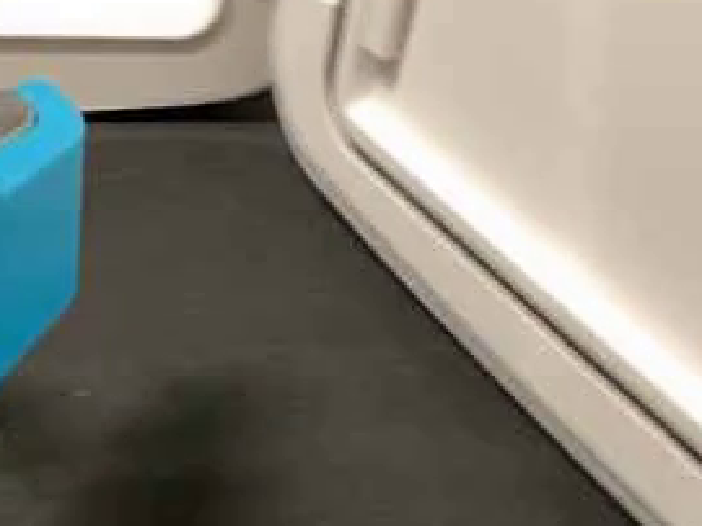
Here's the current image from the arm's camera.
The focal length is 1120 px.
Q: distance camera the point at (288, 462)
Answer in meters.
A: Approximately 0.220 meters
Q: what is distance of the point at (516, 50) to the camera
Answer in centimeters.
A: Approximately 22.5 centimeters
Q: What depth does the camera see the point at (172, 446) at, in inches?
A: Approximately 8.6 inches
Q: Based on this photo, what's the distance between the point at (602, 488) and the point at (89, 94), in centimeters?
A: Approximately 16.5 centimeters
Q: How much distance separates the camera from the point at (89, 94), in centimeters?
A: Approximately 29.9 centimeters
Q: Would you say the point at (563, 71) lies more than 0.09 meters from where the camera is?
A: Yes
